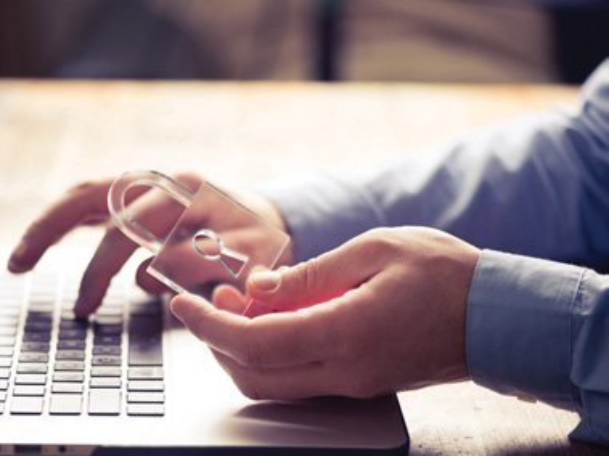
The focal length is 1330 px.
Question: What is the real-world size of the glass padlock at (198, 233) at its longest in cm? Leave out the unit.
Answer: 9.8

Question: open gripper how much for the glass padlock at (198, 233) in cm? Leave out the unit.
Answer: 6.1

Question: Distance of the glass padlock at (198, 233) relative to the laptop keyboard at (58, 352) in cm? Leave out the unit.
Answer: 10.5

